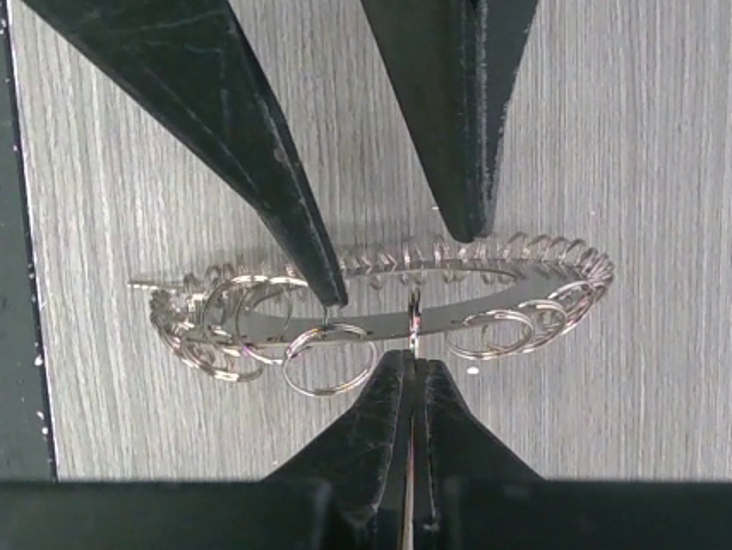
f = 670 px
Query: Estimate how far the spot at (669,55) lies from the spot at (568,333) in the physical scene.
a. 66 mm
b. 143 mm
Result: b. 143 mm
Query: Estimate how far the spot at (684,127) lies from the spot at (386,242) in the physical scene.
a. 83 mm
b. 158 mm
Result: b. 158 mm
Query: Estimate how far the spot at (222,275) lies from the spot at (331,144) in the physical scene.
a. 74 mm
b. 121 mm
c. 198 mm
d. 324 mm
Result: a. 74 mm
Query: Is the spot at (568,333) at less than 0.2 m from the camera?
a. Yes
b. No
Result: b. No
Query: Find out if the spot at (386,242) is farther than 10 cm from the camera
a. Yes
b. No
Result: a. Yes
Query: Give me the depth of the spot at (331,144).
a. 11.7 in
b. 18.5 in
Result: a. 11.7 in
